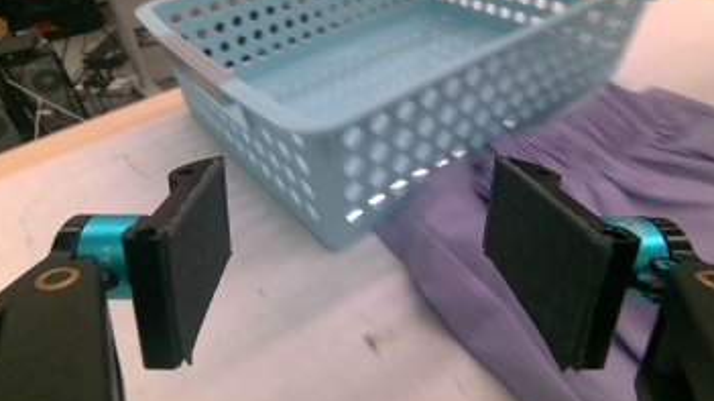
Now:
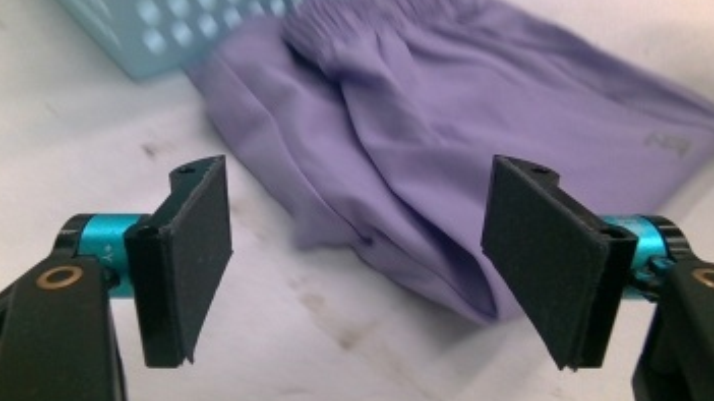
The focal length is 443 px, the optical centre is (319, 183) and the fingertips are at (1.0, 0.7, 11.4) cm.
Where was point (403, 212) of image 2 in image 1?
out of view
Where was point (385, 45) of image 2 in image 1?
[601, 196]
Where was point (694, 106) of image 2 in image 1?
out of view
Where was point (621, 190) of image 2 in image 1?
out of view
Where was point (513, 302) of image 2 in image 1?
out of view
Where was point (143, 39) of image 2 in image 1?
[344, 214]
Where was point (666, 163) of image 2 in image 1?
out of view
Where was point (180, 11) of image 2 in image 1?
[378, 182]
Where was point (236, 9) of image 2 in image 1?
[425, 165]
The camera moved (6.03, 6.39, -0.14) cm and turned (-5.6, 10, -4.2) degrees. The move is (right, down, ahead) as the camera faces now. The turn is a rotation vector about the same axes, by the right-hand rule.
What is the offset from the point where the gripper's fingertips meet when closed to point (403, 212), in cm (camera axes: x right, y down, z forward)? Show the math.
Same point in image 1: out of view, so can't triangulate
Depth ≈ 15.6 cm
Right of the camera = (x - centre x) * depth / focal length = (403 - 319) * 15.6 / 443 = 3.0 cm
Down from the camera = (y - centre y) * depth / focal length = (212 - 183) * 15.6 / 443 = 1.0 cm
Offset = (right, down, depth) - fingertips = (3.0, 1.0, 15.6) - (1.0, 0.7, 11.4) = (2.0, 0.3, 4.2) cm
Between the fingers? no
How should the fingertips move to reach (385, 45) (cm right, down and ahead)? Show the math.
Same point in image 1: (601, 196)
Lens distortion: small
With the camera's turn undone = (601, 196) rotated by (5.6, -10, 4.2) degrees = (502, 170)
Parallax in y = 170 - 45 = 125 px
Pixels from centre = 170 - 183 = -13 px
Depth = (focal length * move down - pixels from centre * move ahead) / parallax = (443 * 6.39 - (-13) * (-0.14)) / 125 = (2830.77 - 1.82) / 125 = 2828.95 / 125 = 22.6 cm
Right of the camera = (x - centre x) * depth / focal length = (385 - 319) * 22.6 / 443 = 3.4 cm
Down from the camera = (y - centre y) * depth / focal length = (45 - 183) * 22.6 / 443 = -7.0 cm
Offset = (right, down, depth) - fingertips = (3.4, -7.0, 22.6) - (1.0, 0.7, 11.4) = (2.4, -7.7, 11.2) cm
Between the fingers? no
